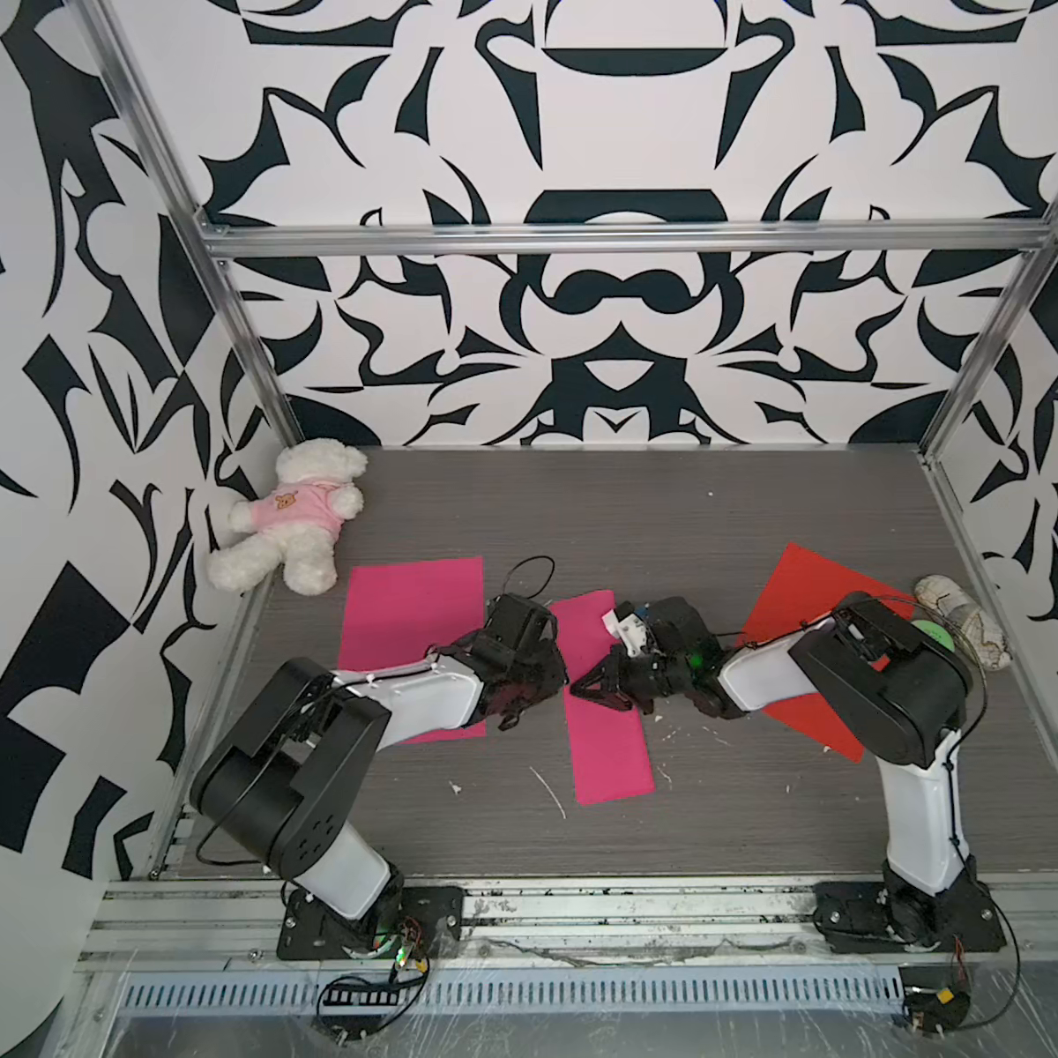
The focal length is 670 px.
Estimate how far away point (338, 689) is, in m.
0.51
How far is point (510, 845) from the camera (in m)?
0.81
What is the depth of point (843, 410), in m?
1.22
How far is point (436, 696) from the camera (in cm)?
59.7
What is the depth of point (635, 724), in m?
0.89
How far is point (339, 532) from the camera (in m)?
1.07
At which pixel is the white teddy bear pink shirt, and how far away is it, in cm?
(295, 529), 101.5 cm
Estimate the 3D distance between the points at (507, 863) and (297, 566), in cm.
48.9
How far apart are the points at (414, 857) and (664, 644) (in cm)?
40.0
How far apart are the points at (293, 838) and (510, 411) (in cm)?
86.9
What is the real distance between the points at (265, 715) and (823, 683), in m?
0.44
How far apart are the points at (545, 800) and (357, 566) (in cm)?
47.1
